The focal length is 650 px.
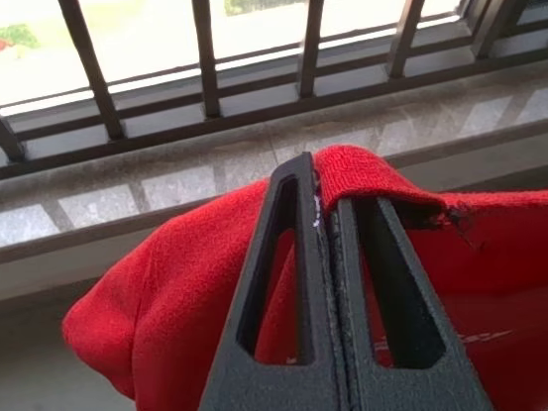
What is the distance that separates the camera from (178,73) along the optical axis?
858 millimetres

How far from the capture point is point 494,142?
0.976 m

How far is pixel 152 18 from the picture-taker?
75.1cm

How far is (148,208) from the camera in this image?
34.81 inches

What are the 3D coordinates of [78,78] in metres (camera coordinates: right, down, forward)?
(-0.249, -0.162, 0.810)

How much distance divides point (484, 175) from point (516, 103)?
196 millimetres

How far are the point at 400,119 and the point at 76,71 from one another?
1.520 ft

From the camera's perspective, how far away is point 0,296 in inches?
40.36

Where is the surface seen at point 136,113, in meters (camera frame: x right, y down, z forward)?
(-0.189, -0.127, 0.872)

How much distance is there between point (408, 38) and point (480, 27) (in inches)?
4.65

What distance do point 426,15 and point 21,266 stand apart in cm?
69.0

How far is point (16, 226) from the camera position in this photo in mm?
867

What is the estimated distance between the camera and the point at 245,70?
0.886m

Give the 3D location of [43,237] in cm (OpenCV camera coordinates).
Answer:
(-31.3, 4.2, 86.2)

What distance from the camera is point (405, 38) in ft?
2.691

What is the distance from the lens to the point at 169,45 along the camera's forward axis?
80.5cm

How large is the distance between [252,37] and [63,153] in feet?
0.962

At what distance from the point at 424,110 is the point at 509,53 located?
0.461ft
